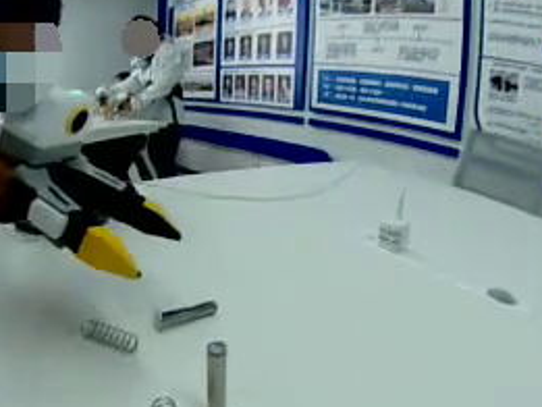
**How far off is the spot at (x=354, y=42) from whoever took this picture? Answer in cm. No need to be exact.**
262 centimeters

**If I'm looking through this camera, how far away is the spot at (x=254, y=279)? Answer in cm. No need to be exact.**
46 centimeters

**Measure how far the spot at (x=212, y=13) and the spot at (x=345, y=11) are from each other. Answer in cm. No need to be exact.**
161 centimeters

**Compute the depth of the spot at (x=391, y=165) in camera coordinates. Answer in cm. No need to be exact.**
256 centimeters

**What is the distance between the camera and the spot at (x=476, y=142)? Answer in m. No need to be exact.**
1.90 meters

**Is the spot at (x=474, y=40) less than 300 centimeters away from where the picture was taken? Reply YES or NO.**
YES

